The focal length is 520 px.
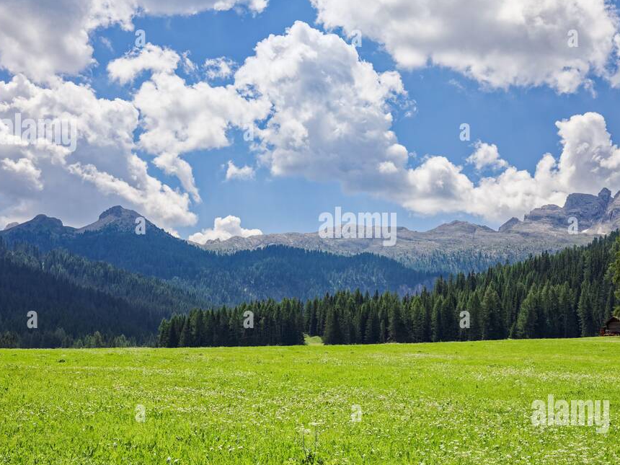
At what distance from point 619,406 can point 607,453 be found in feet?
29.9

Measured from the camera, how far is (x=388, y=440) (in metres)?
15.4

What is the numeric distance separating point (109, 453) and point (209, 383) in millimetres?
15410

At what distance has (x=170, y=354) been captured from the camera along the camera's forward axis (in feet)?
164

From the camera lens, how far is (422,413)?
20028 mm

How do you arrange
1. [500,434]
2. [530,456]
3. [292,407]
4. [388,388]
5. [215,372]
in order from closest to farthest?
[530,456], [500,434], [292,407], [388,388], [215,372]

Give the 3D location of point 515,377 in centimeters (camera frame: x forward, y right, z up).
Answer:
(3198, 1339, -944)

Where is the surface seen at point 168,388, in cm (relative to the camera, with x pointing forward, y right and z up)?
(2648, -711, -793)

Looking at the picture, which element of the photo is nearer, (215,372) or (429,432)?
(429,432)

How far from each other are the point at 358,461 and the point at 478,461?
126 inches

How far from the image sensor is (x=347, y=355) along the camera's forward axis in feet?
172

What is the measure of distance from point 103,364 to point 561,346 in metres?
49.2

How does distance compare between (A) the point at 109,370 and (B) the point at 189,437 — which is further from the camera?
(A) the point at 109,370

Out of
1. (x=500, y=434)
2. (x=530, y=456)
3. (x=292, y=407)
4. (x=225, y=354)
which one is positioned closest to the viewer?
(x=530, y=456)

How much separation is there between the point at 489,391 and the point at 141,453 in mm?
18524

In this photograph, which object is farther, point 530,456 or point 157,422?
point 157,422

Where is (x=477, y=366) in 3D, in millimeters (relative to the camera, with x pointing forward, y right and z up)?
(39334, 13311, -10668)

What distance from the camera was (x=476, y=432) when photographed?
1650cm

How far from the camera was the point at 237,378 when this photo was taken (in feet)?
102

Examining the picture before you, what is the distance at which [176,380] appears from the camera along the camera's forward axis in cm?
2982

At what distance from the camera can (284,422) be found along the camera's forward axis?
17.8 metres

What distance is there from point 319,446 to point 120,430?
20.9 ft

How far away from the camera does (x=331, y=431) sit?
16391 millimetres
